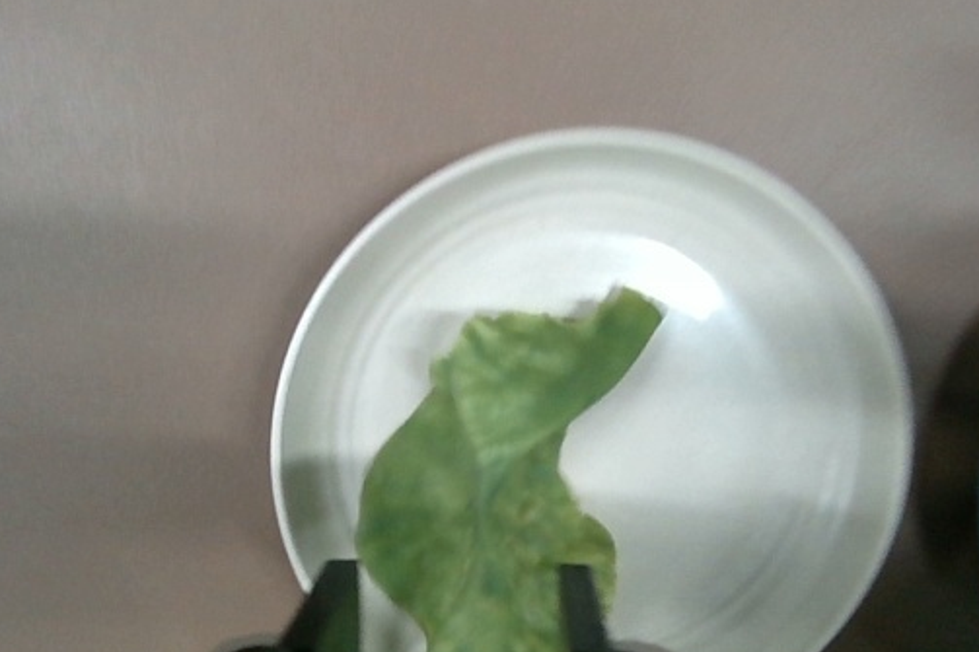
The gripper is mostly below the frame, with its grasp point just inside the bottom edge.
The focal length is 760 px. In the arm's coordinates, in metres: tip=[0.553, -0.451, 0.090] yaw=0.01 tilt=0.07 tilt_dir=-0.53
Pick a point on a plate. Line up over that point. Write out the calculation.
Plate: at (750, 452)
Where the gripper would land: (457, 579)
Offset right in the image ~ 0.098 m
Offset up in the image ~ 0.013 m
Image right, in the arm's axes = (cos(yaw), sin(yaw)) = (cos(0.01), sin(0.01)) = (1.000, 0.010)
Image up, in the arm's axes = (-sin(yaw), cos(yaw)) = (-0.010, 1.000)
Move = offset right * image right + offset up * image up = 0.098 * (1.000, 0.010) + 0.013 * (-0.010, 1.000) = (0.098, 0.014) m
New position = tip + move = (0.553, -0.451) + (0.098, 0.014) = (0.651, -0.437) m
Distance to move = sqrt(0.098**2 + 0.014**2) = 0.099 m
Lined up to begin with (within 0.02 m)? 0.099 >= 0.02, so no
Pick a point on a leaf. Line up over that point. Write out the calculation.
Leaf: at (489, 518)
Where the gripper would land: (457, 579)
Offset right in the image ~ 0.009 m
Offset up in the image ~ 0.013 m
Image right, in the arm's axes = (cos(yaw), sin(yaw)) = (cos(0.01), sin(0.01)) = (1.000, 0.010)
Image up, in the arm's axes = (-sin(yaw), cos(yaw)) = (-0.010, 1.000)
Move = offset right * image right + offset up * image up = 0.009 * (1.000, 0.010) + 0.013 * (-0.010, 1.000) = (0.009, 0.013) m
New position = tip + move = (0.553, -0.451) + (0.009, 0.013) = (0.562, -0.438) m
Distance to move = sqrt(0.009**2 + 0.013**2) = 0.016 m
Lined up to begin with (within 0.02 m)? 0.016 < 0.02, so yes
